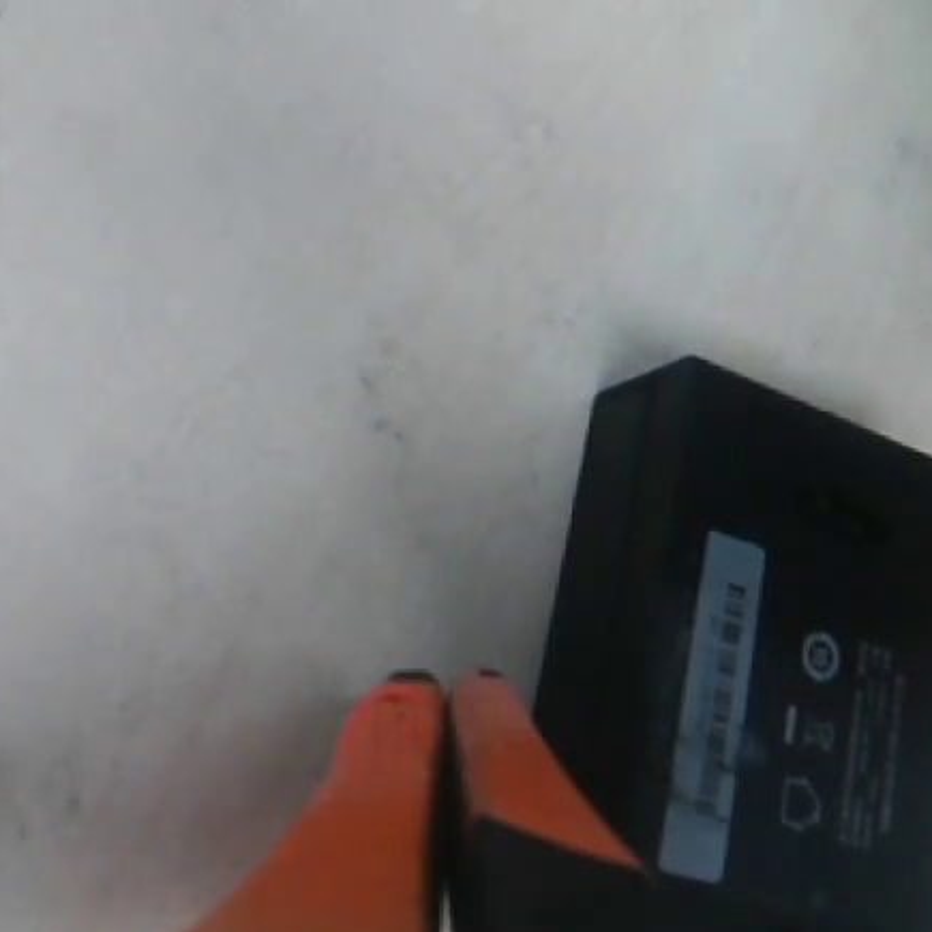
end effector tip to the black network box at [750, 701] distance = 37 mm.
